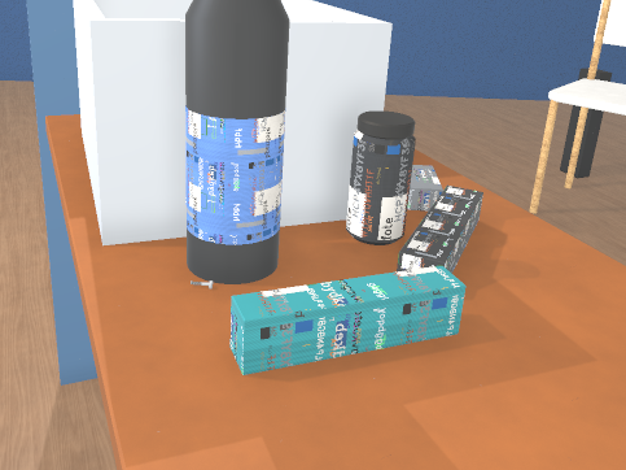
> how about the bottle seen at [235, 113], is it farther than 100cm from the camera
No.
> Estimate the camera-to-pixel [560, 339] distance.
The depth is 54.4cm.
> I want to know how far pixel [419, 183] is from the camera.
Around 77.3cm.
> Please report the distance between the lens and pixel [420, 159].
95.4cm, roughly.
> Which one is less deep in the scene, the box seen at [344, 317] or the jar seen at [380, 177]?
The box, by the look of it.
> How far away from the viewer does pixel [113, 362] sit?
47.9cm, roughly.
